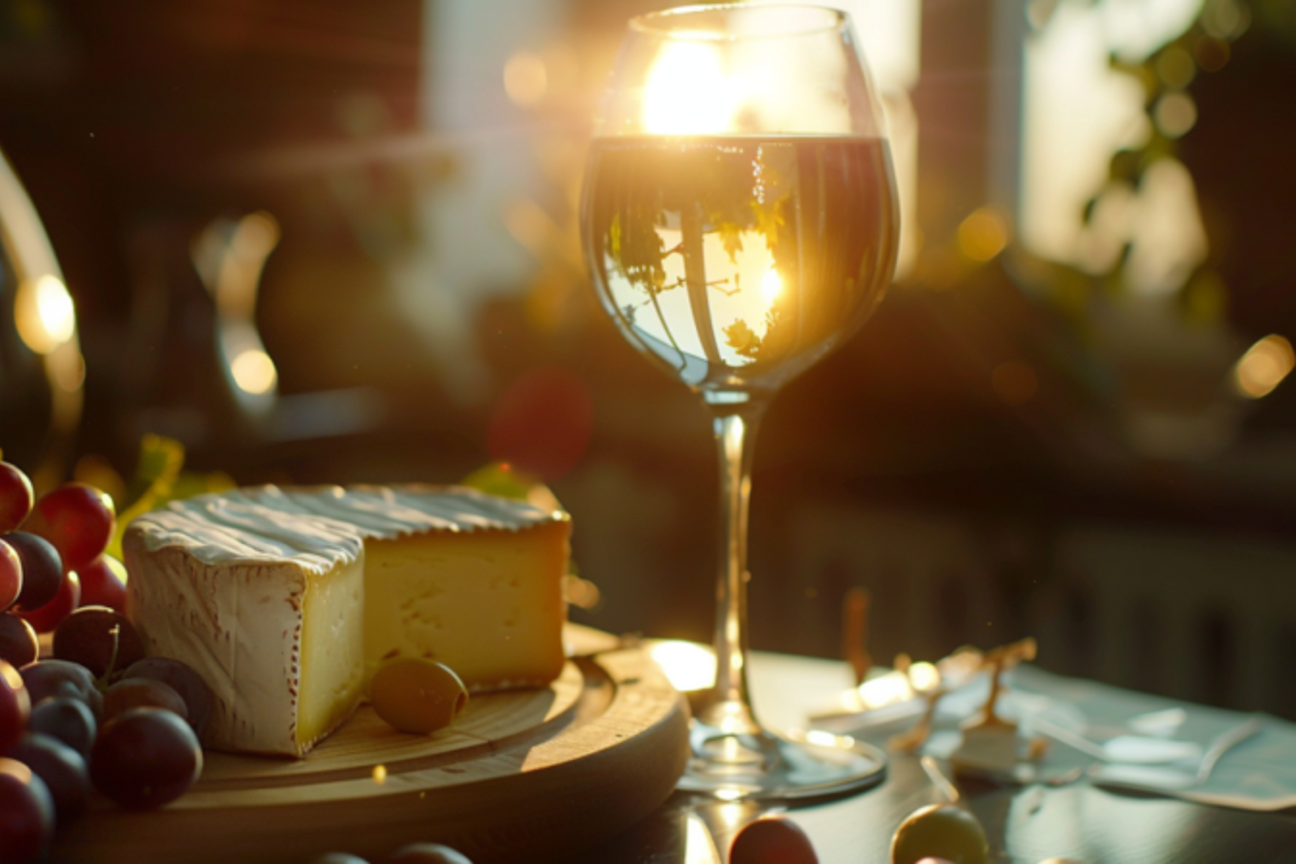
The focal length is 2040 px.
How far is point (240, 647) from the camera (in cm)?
48.1
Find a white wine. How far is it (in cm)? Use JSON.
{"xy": [741, 251], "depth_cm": 51.8}
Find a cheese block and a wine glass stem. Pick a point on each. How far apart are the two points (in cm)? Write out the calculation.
Cheese block: at (344, 598), depth ≈ 52.2 cm
Wine glass stem: at (733, 573), depth ≈ 54.2 cm
Offset in the image plane ≈ 10.2 cm
Depth offset = 54.2 - 52.2 = 2.0 cm
Distance = √(offset in the image plane² + depth offset²) = √(10.2² + 2.0²) = 10.4 cm
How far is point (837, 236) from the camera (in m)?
0.519
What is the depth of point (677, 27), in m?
0.537
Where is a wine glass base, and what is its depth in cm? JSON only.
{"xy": [780, 766], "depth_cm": 52.2}
